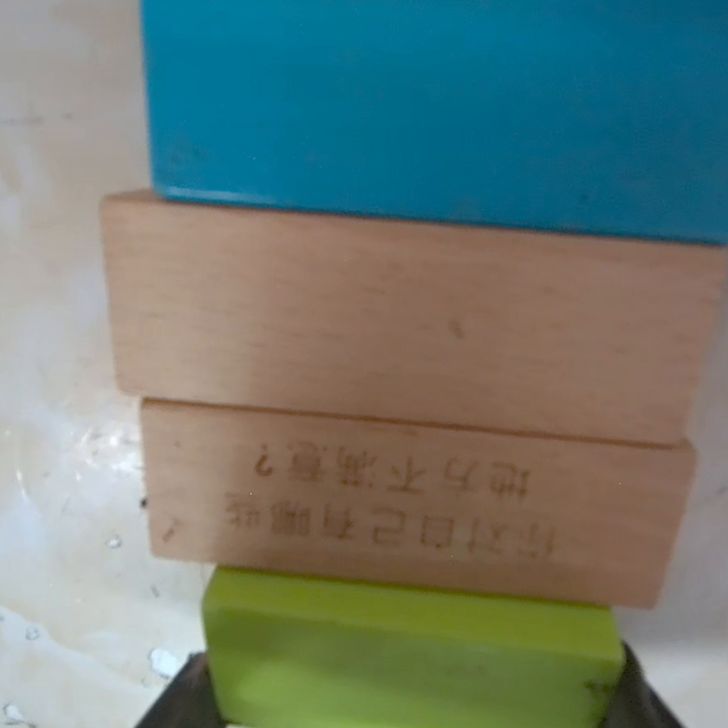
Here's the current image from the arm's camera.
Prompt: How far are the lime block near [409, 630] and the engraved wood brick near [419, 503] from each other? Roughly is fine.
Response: 2 cm.

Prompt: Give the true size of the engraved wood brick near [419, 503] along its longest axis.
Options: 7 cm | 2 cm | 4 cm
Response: 7 cm

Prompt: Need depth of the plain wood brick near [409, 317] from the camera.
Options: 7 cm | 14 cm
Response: 7 cm

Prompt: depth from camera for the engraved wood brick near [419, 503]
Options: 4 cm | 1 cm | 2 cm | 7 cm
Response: 7 cm

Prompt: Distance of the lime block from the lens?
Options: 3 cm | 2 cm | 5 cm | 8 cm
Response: 8 cm

